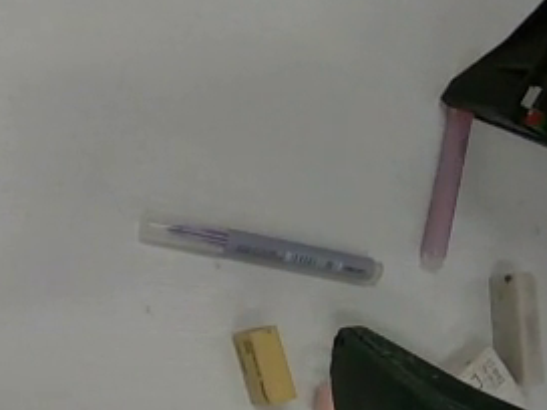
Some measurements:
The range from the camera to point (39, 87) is 33 centimeters.
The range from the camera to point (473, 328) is 41 centimeters.
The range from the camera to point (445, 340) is 40 centimeters.
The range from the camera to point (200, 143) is 36 centimeters.
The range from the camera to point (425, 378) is 12 centimeters.
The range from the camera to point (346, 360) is 14 centimeters.
